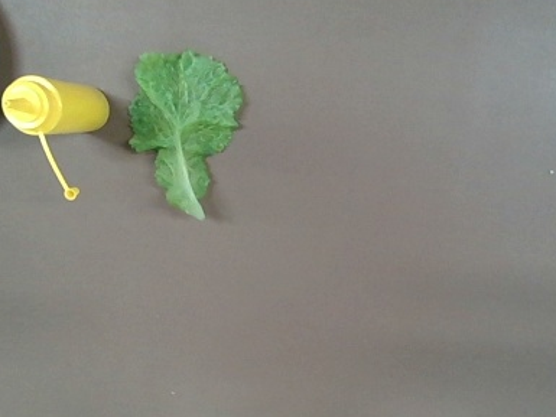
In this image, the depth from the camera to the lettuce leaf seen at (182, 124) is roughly 57.4 cm.
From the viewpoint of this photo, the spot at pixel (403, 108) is 59.0 cm away.
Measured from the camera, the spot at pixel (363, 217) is 60.9 cm away.
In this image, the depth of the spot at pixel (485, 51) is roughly 57.8 cm.
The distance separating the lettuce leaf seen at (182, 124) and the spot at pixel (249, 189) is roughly 9.8 cm.
